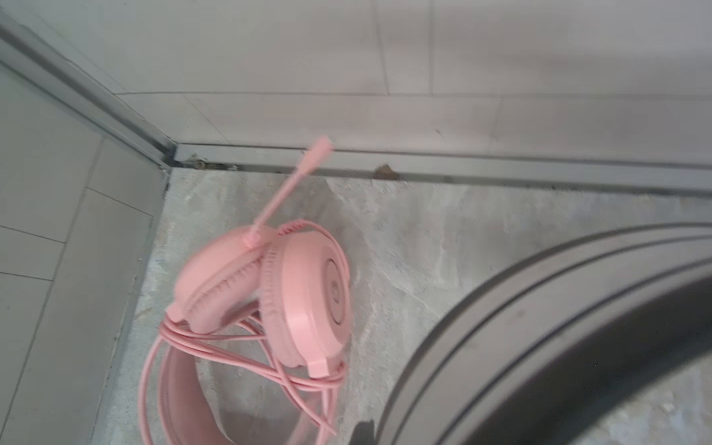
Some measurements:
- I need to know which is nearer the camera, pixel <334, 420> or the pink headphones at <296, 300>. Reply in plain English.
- In this photo, of pixel <334, 420> and the pink headphones at <296, 300>, the one closer to the camera is the pink headphones at <296, 300>.
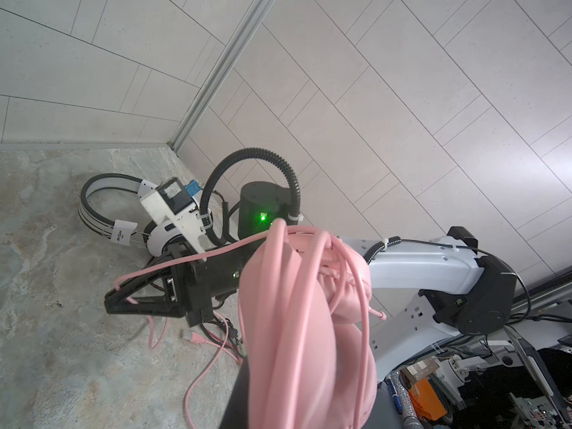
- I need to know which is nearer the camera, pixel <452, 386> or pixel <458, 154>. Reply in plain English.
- In this photo, of pixel <452, 386> and pixel <458, 154>, the one closer to the camera is pixel <458, 154>.
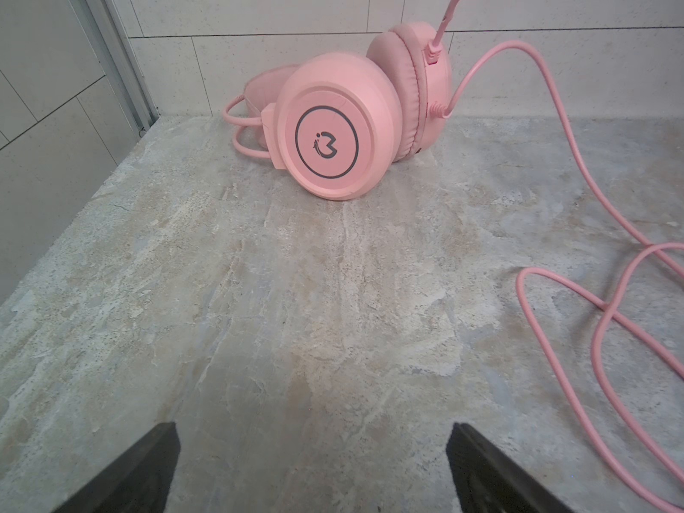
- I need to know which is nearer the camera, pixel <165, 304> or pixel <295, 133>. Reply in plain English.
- In this photo, of pixel <165, 304> and pixel <295, 133>, the one closer to the camera is pixel <165, 304>.
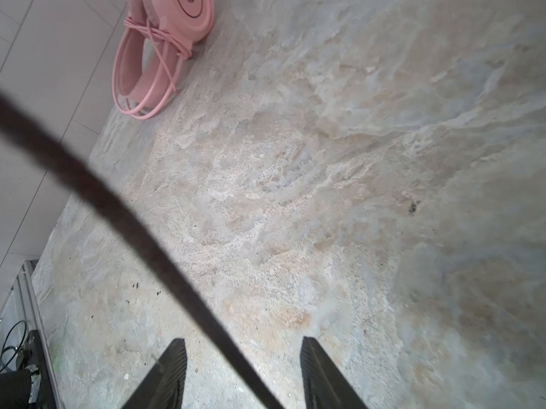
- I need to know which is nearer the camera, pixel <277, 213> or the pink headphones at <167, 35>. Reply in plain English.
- In this photo, of pixel <277, 213> and the pink headphones at <167, 35>, the one closer to the camera is pixel <277, 213>.
